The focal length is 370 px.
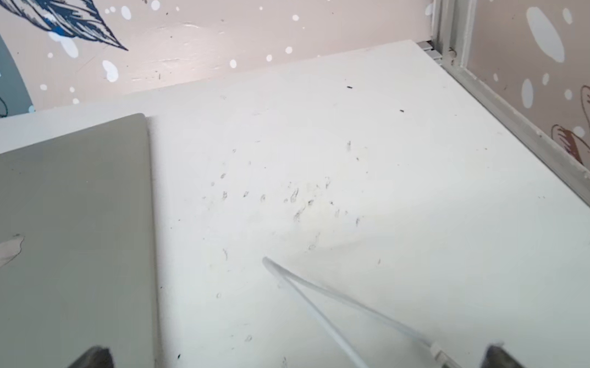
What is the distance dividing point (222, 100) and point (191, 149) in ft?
0.303

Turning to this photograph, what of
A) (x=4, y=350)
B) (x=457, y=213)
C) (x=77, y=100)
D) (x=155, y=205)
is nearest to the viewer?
(x=4, y=350)

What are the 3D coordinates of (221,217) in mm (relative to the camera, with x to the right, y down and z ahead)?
(-57, 24, 290)

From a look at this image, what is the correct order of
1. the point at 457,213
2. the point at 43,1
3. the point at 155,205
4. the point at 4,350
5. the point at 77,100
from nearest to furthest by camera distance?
the point at 4,350
the point at 457,213
the point at 155,205
the point at 43,1
the point at 77,100

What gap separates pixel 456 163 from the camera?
310mm

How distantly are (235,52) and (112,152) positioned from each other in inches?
9.32

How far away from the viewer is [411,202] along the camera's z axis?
0.926ft

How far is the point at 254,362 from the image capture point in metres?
0.209

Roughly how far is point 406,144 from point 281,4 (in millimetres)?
277

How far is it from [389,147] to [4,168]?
0.365 m

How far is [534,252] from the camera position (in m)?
0.241

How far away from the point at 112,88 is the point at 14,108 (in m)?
0.137

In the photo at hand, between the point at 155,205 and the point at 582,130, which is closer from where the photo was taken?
the point at 155,205

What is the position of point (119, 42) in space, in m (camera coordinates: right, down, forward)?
(-0.237, -0.180, 0.483)

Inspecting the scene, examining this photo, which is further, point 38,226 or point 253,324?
point 38,226

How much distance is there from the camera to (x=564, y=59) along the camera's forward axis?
360mm

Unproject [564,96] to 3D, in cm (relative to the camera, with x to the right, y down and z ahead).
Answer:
(26.9, -8.3, 36.9)

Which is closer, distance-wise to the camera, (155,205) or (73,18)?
(155,205)

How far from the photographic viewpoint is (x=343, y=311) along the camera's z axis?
226 millimetres

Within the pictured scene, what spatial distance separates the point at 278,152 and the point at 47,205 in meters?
0.197

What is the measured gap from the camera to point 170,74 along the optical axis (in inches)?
20.09

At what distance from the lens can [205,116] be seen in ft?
1.336

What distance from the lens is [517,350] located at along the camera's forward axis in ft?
0.658
